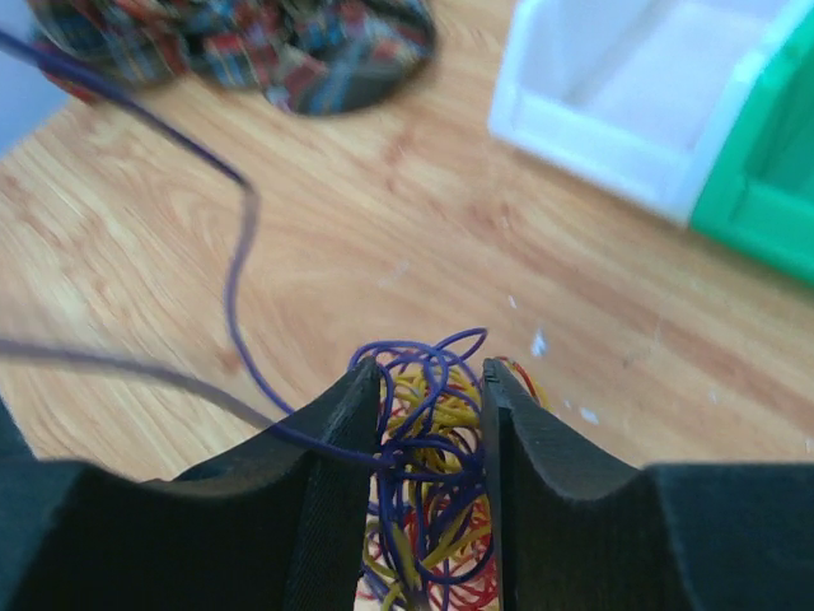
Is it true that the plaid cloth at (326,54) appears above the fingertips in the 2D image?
Yes

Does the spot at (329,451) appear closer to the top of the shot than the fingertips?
No

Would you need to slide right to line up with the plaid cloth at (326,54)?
No

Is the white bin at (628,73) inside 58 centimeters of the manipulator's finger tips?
Yes

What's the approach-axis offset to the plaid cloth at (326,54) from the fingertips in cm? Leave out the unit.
30.5

